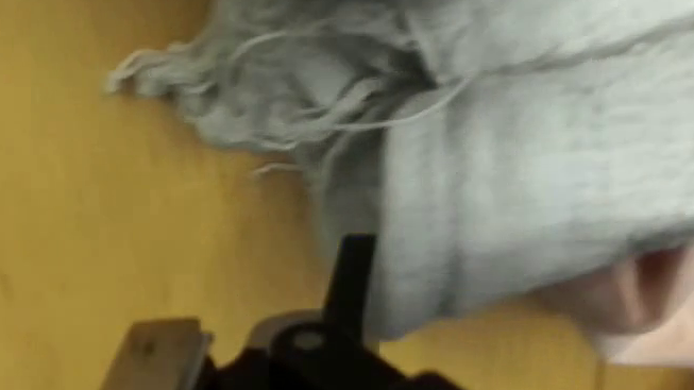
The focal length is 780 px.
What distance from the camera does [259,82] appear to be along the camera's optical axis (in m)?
0.21

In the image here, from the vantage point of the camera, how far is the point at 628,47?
0.526 ft

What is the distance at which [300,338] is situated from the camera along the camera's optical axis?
116 mm

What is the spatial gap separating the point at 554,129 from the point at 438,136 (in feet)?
0.08

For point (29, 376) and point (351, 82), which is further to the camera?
point (29, 376)

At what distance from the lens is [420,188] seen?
167mm

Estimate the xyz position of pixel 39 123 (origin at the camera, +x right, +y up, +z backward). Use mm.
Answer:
(-89, 21, -246)

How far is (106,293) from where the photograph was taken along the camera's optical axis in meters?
0.28

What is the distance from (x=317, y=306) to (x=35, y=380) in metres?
0.11

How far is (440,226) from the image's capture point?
167 millimetres

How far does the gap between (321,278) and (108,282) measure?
0.233ft

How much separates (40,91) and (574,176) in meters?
0.16

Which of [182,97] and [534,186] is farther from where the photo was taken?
[182,97]

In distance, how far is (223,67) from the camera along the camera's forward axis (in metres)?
0.22

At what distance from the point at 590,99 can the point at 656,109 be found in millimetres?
14

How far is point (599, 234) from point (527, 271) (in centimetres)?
1.8

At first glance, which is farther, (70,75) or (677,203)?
(70,75)

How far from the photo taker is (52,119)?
0.24 metres

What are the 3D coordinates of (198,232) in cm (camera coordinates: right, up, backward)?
(-4.8, -1.2, -26.6)

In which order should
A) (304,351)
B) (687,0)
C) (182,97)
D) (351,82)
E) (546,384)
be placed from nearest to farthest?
(304,351), (687,0), (351,82), (182,97), (546,384)

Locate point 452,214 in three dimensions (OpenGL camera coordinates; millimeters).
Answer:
(23, -4, -166)

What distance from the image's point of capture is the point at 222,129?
0.23 m

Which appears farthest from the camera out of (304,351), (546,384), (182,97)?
(546,384)
